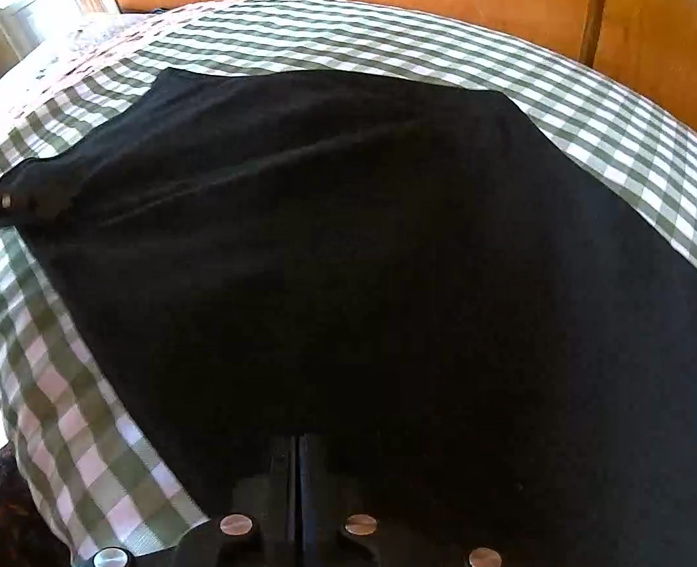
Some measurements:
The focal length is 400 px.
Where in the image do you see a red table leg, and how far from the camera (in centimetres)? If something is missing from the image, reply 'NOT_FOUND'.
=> NOT_FOUND
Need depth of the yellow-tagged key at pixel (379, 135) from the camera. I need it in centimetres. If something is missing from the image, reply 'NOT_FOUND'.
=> NOT_FOUND
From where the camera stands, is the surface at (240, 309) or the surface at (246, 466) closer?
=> the surface at (246, 466)
